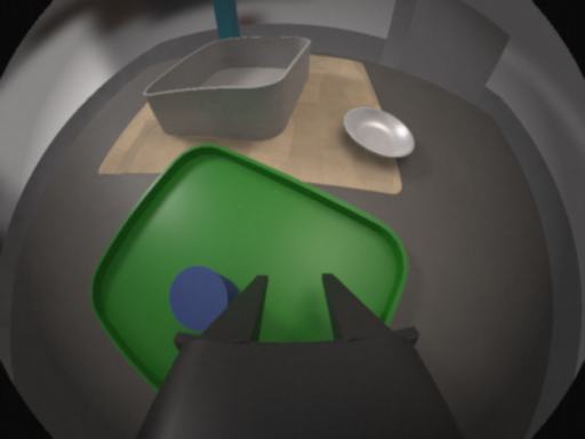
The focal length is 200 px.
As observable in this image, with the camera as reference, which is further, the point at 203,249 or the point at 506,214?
the point at 506,214

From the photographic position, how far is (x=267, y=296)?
0.142 metres

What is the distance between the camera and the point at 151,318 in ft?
0.421

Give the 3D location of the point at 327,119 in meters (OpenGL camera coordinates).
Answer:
(0.045, 0.128, -0.234)

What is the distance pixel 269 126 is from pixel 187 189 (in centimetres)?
10.7

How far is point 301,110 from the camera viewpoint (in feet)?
0.792

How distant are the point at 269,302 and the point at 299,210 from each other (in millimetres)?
80

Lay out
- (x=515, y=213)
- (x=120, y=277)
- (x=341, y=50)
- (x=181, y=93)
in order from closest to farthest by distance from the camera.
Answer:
(x=120, y=277) < (x=181, y=93) < (x=515, y=213) < (x=341, y=50)

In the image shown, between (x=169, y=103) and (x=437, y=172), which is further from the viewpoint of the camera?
(x=437, y=172)

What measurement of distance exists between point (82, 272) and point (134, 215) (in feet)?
0.377

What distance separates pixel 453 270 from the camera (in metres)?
0.151

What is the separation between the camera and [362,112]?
0.221 m

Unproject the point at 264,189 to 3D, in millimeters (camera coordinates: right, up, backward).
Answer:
(-26, 28, -182)

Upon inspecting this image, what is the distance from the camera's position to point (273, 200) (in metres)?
0.177

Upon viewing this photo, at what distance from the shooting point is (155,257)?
0.498 ft

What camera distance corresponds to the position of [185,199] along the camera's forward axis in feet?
0.583

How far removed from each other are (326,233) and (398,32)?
4.577 ft
